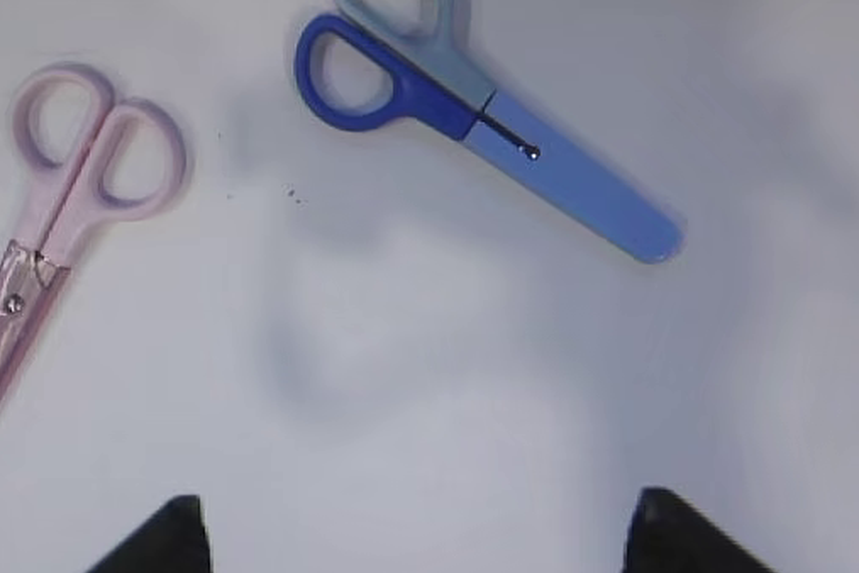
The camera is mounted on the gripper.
lateral offset of the blue scissors at (485, 119) from the gripper fingers? No need to be exact. Tell me briefly. Should be 1 inch to the right.
how far away is the blue scissors at (485, 119) from the camera in this shot
No need to be exact. Answer in a sentence. Its depth is about 9 inches.
